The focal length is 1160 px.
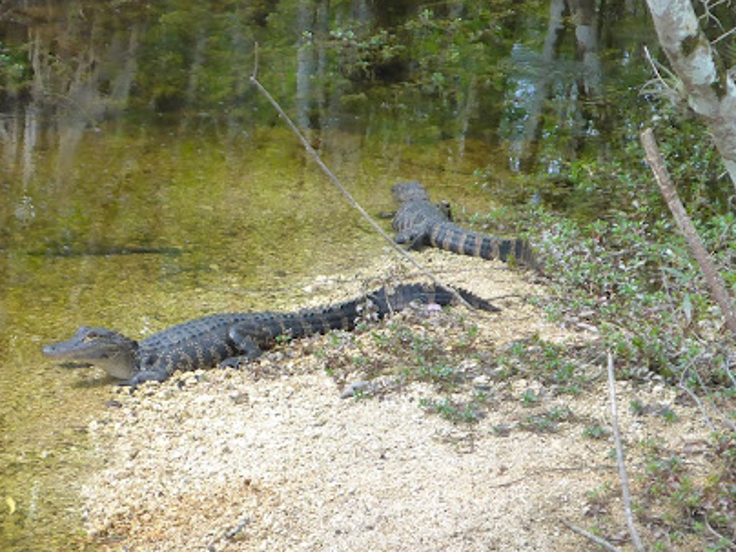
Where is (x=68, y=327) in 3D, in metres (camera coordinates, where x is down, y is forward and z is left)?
(0.33, 7.36, 1.93)

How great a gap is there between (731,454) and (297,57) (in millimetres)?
9621

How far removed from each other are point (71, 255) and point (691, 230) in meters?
4.74

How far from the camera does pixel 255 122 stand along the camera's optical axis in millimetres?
11512

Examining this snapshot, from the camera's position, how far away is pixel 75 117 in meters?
11.4

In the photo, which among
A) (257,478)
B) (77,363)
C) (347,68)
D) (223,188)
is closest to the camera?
(257,478)

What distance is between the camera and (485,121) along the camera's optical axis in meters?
12.1

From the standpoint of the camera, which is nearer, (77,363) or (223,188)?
(77,363)

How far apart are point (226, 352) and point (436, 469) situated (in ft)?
6.81

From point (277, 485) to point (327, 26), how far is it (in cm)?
1034

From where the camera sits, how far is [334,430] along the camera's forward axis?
19.8 ft

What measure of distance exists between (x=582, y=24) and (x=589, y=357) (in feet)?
33.8

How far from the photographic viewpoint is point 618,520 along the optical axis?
4966mm

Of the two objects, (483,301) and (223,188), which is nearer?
(483,301)

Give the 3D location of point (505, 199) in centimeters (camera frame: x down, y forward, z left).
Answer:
(-65, 1008, -118)

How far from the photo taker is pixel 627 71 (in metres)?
13.9

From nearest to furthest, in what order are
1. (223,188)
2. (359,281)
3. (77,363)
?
(77,363) < (359,281) < (223,188)

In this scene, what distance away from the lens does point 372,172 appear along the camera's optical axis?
1065 centimetres

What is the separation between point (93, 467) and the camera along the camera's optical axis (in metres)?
5.90

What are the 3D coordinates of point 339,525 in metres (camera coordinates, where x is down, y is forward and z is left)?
(1.15, 5.26, 0.13)

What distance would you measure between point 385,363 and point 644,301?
154 cm

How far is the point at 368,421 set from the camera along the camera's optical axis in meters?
6.06

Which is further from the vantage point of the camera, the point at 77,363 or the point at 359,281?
the point at 359,281
